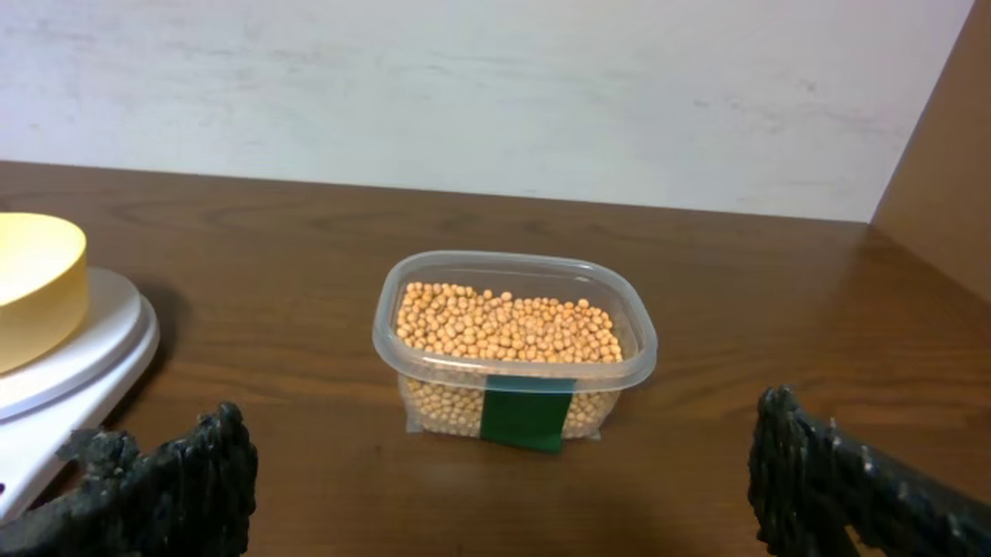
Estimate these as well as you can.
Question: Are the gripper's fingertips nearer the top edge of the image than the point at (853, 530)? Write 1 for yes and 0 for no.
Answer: 1.

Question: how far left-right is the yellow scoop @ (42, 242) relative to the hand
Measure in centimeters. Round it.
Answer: Best guess: 28 cm to the left.

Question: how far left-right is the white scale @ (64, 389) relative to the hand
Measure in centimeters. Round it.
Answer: Best guess: 23 cm to the left.

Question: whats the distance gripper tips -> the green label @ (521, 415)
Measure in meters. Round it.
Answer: About 0.19 m straight-line.

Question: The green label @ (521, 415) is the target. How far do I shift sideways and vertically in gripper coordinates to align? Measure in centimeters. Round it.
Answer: It's 2 cm to the right and 11 cm down.

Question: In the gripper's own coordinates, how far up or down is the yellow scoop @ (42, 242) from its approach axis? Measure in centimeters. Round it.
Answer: Go 4 cm down.

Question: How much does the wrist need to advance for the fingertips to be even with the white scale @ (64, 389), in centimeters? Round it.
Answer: Approximately 14 cm.

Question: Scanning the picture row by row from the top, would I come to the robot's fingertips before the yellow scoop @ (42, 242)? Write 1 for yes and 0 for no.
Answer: 0.

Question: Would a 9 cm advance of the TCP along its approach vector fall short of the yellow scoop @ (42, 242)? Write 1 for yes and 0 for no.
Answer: 1

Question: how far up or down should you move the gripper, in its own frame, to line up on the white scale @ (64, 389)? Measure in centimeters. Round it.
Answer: Go 9 cm down.

